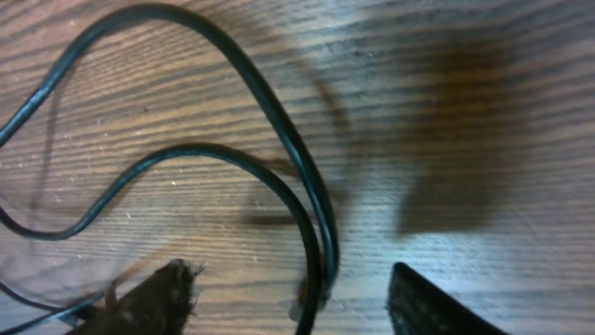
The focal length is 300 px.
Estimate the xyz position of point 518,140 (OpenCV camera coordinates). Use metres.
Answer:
(0.065, -0.007, 0.086)

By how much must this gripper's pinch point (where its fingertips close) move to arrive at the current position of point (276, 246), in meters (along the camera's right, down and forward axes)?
(-0.008, 0.000, 0.038)

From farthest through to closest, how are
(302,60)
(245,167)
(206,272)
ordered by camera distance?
(206,272), (245,167), (302,60)

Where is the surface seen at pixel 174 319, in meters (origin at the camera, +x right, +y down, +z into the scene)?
(-0.034, 0.043, 0.084)

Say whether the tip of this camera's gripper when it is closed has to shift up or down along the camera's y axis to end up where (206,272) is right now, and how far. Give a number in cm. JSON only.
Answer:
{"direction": "down", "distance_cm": 2.0}

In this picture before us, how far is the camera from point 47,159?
0.544 feet

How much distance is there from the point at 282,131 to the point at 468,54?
5.8 centimetres

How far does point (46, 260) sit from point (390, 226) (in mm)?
237

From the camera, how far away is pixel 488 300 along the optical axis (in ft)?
0.356

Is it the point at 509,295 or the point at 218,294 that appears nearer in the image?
the point at 509,295

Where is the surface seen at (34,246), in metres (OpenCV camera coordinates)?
(-0.182, 0.056, 0.209)

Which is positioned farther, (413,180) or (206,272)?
(206,272)

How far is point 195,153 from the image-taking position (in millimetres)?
126

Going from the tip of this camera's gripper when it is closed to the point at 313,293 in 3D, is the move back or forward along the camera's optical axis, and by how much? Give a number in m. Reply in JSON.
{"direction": "forward", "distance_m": 0.021}

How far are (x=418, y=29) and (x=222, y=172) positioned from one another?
3.48 inches

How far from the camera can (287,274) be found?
0.137 m

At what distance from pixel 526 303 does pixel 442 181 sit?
0.178ft

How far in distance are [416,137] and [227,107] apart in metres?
0.068

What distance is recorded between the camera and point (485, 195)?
9.5 cm

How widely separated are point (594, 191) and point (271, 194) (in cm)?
10.2

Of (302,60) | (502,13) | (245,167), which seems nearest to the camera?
(502,13)

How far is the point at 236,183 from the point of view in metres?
0.127

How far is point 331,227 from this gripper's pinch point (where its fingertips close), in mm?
20

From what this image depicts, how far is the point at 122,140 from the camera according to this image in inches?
5.51

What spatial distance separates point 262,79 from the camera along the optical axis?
4.03 inches

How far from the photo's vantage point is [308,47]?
0.316 feet

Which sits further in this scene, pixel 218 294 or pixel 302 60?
pixel 218 294
